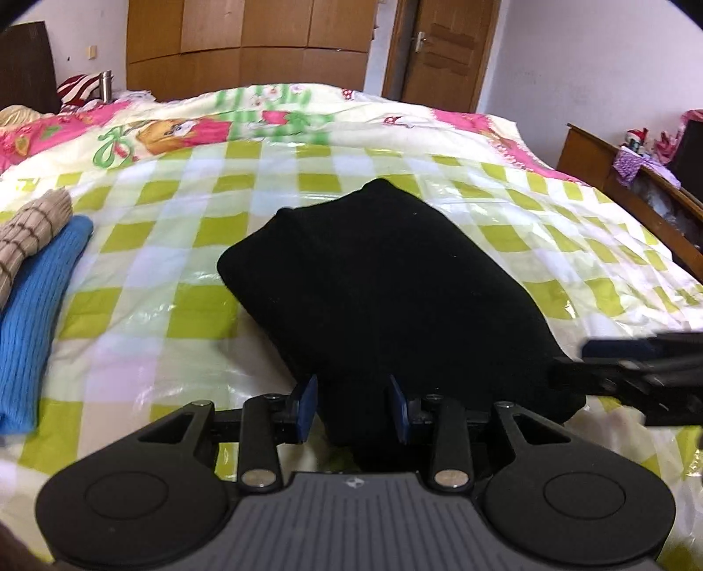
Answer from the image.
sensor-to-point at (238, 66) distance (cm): 158
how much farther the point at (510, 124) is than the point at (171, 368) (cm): 86
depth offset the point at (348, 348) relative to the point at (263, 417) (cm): 7
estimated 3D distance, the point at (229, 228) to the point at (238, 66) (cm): 200
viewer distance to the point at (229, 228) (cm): 31
